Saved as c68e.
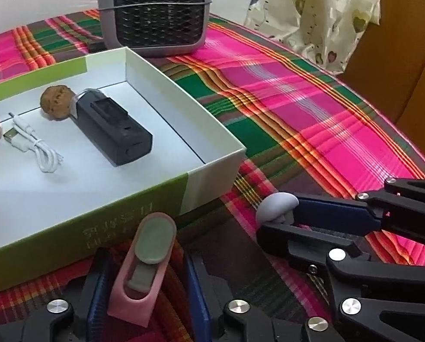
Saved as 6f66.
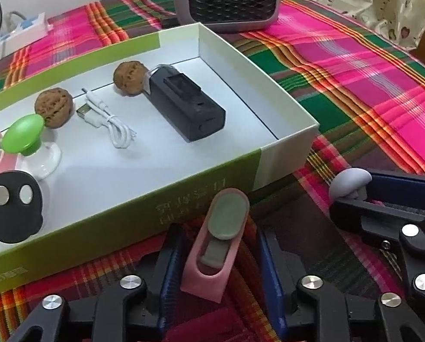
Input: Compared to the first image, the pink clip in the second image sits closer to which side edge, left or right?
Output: right
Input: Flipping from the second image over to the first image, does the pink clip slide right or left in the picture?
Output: left
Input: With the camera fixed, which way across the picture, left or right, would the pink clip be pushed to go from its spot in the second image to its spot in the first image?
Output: left
